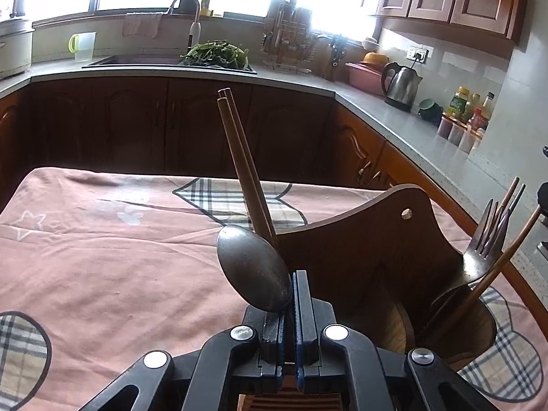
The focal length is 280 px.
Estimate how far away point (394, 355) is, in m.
0.074
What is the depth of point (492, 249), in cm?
14.8
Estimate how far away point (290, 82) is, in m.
1.116
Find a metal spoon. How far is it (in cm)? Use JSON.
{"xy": [254, 269], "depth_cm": 9.1}
